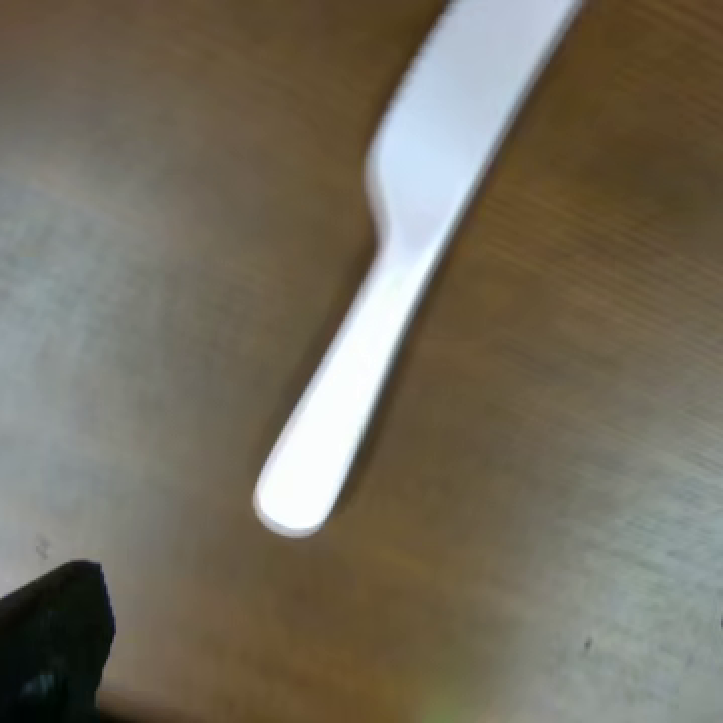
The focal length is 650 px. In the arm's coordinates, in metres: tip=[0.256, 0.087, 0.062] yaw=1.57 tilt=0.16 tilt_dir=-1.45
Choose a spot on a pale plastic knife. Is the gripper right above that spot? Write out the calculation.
Pale plastic knife: pixel (483, 59)
Where the gripper would land: (469, 365)
Error right in the image ≈ 0.001 m
Error up in the image ≈ 0.069 m
Image right, in the arm's axes = (cos(yaw), sin(yaw)) = (cos(1.57), sin(1.57)) = (0.001, 1.000)
Image up, in the arm's axes = (-sin(yaw), cos(yaw)) = (-1.000, 0.001)
Move = error right × image right + error up × image up = 0.001 × (0.001, 1.000) + 0.069 × (-1.000, 0.001) = (-0.069, 0.001) m
Target = tip + move = (0.256, 0.087) + (-0.069, 0.001) = (0.187, 0.088) m
Length of the move = √((-0.069)² + 0.001²) = 0.069 m
Lined up (within 0.02 m)? 0.069 ≥ 0.02, so no
